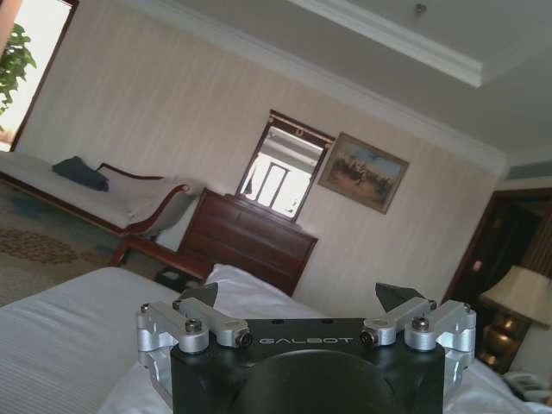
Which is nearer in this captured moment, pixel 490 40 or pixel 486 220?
pixel 490 40

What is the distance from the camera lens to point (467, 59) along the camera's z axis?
101.66 inches

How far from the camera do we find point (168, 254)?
1669 mm

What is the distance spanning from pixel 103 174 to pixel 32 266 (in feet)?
5.033

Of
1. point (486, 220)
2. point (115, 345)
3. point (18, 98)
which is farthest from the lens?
point (18, 98)

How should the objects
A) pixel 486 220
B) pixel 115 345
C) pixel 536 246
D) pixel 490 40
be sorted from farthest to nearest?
pixel 486 220, pixel 536 246, pixel 490 40, pixel 115 345

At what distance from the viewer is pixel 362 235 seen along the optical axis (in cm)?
359.1

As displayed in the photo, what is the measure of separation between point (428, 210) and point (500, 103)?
122.3cm

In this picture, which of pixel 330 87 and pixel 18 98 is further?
pixel 18 98

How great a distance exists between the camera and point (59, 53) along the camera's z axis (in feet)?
11.535

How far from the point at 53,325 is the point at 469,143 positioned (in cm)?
386.3

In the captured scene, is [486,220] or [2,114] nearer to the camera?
[486,220]

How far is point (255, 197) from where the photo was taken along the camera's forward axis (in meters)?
3.558

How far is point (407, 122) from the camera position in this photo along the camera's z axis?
3562mm

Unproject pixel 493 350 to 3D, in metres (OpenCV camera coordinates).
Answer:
(1.477, 0.951, 2.327)

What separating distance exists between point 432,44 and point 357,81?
92.6 cm

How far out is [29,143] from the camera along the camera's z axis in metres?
3.534

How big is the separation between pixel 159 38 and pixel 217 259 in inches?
93.73

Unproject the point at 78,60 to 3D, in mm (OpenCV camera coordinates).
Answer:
(-2094, -1582, 3522)

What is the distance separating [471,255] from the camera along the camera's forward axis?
3.480 meters

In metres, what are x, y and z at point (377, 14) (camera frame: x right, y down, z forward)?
(0.737, -1.478, 2.525)

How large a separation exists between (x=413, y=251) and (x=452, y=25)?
2.134 metres

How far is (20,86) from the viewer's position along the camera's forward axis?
167.48 inches
